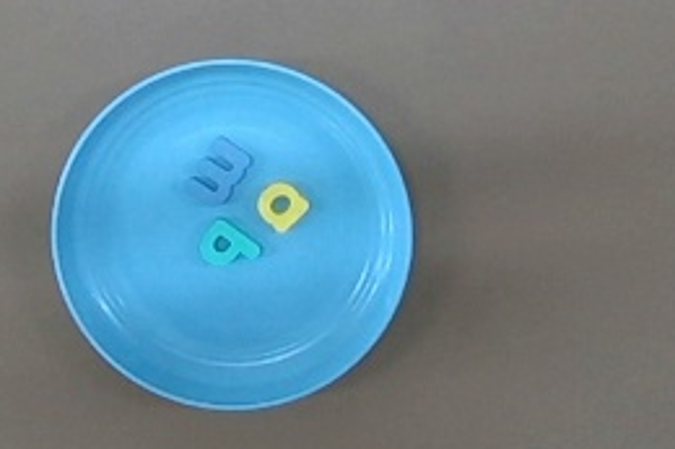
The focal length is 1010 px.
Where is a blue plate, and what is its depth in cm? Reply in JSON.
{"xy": [229, 286], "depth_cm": 57.2}
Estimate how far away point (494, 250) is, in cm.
57.5
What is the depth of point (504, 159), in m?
0.57
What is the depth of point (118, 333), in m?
0.57
